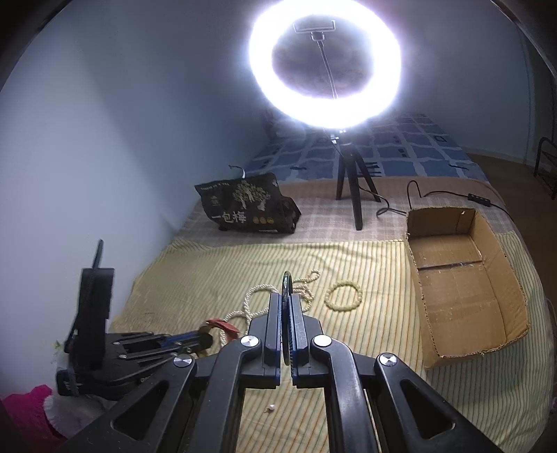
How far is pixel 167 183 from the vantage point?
607mm

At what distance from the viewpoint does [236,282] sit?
41.9cm

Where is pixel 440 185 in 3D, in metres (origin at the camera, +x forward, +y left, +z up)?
(0.448, -0.435, 0.155)

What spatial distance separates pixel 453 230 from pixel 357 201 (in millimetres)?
215

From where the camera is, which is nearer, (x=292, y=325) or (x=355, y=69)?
(x=292, y=325)

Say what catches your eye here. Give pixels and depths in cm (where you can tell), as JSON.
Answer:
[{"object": "open cardboard box", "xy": [467, 286]}, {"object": "single loose bead", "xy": [271, 408], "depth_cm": 22.6}, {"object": "watch", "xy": [223, 326], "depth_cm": 20.5}, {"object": "bangle", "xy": [286, 279]}]

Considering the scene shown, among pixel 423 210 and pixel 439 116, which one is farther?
pixel 439 116

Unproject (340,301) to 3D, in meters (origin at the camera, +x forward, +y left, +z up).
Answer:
(0.325, -0.097, -0.095)

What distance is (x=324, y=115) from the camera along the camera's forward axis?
0.330 m

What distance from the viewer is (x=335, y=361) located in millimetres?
64

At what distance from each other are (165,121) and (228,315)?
634mm

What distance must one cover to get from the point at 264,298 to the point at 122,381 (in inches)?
11.42

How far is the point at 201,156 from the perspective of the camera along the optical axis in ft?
2.396

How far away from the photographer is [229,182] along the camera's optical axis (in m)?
0.451

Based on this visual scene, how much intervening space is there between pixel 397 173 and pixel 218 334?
0.639 meters

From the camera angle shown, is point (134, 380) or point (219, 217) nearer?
point (134, 380)

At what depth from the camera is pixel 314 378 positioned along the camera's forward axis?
0.063 m

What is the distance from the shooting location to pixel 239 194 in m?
0.466
